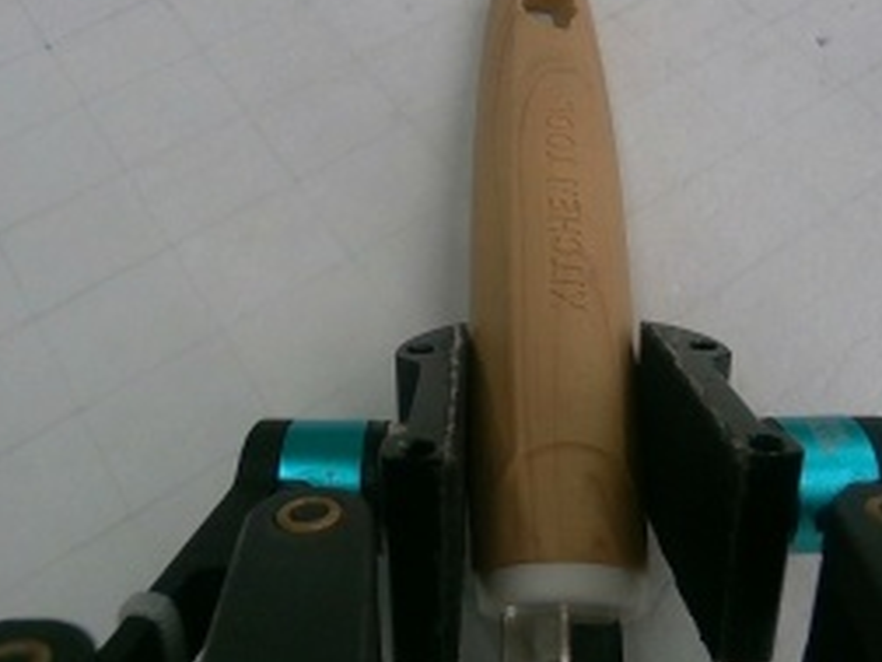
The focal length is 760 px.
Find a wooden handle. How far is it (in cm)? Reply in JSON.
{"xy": [554, 513], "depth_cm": 7.7}
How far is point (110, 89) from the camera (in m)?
0.144
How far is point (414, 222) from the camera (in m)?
0.129
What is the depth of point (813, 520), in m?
0.072
